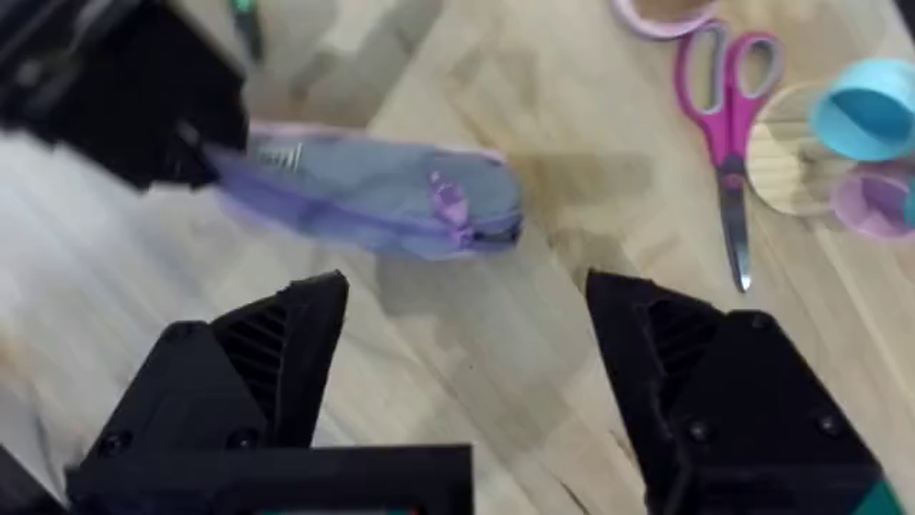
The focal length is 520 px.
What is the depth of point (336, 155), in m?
0.33
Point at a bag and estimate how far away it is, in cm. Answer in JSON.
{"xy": [358, 193], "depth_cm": 29.9}
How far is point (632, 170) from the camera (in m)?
0.40
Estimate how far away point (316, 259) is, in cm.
40.4
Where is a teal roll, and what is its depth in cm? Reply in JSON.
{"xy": [868, 120], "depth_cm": 32.3}
